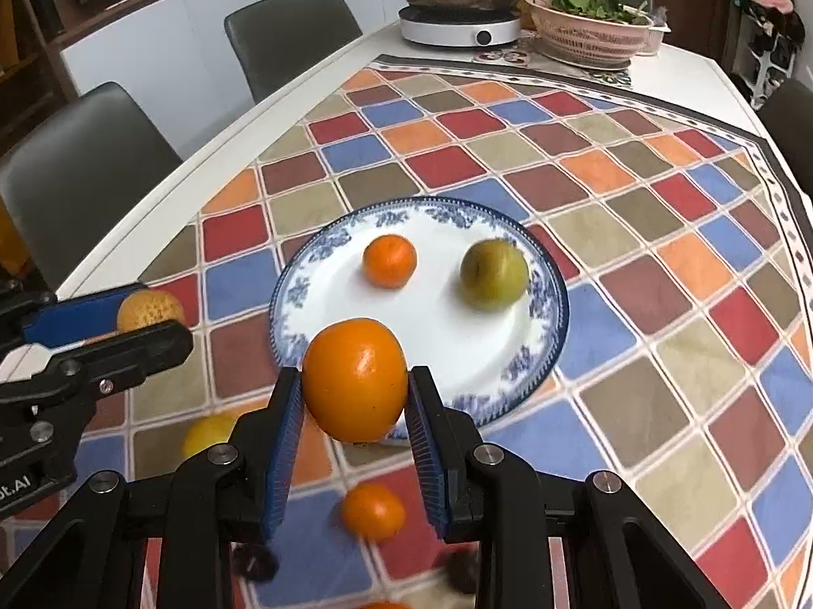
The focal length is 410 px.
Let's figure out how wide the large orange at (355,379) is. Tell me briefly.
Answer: Best guess: 1.2in.
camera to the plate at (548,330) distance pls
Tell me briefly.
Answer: 9.7in, roughly.
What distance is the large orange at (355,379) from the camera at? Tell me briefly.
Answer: Depth: 4.1in.
